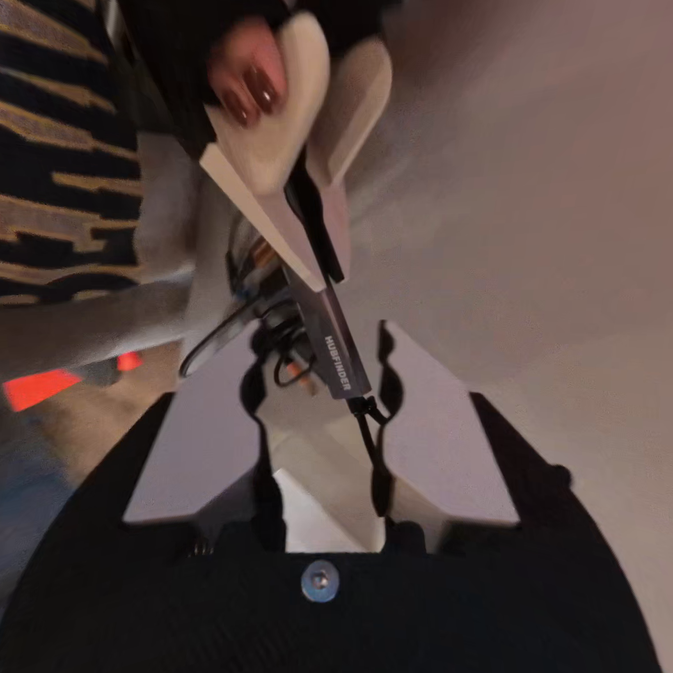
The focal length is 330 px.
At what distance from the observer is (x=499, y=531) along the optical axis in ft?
0.197

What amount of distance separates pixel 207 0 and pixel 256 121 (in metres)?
0.029

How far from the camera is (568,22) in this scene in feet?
0.565

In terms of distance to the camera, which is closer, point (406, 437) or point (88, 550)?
point (88, 550)

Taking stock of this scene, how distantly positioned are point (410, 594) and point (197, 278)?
1.002 feet

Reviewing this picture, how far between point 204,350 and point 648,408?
13.45 inches

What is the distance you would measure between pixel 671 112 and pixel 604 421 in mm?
165

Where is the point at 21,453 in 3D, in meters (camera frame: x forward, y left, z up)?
(0.221, 0.223, -0.084)

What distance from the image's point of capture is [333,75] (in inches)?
5.04

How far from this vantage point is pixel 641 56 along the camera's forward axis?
0.167 metres

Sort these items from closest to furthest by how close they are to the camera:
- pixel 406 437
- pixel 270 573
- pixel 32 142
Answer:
pixel 270 573 < pixel 406 437 < pixel 32 142

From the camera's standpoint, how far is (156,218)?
0.849 feet

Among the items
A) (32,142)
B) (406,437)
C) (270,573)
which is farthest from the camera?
(32,142)

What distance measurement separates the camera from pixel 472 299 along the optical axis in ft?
0.725

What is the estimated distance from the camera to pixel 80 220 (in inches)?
8.45

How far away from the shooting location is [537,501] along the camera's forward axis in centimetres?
6.5

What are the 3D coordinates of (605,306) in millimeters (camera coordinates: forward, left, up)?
(197, -153, 16)

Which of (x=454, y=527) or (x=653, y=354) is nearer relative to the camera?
(x=454, y=527)

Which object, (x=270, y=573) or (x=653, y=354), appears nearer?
(x=270, y=573)

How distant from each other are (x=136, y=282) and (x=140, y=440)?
0.249m

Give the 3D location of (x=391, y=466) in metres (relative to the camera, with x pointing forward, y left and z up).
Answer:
(0.071, -0.012, -0.029)

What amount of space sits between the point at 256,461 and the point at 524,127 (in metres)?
0.217

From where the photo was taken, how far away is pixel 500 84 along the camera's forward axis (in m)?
0.187
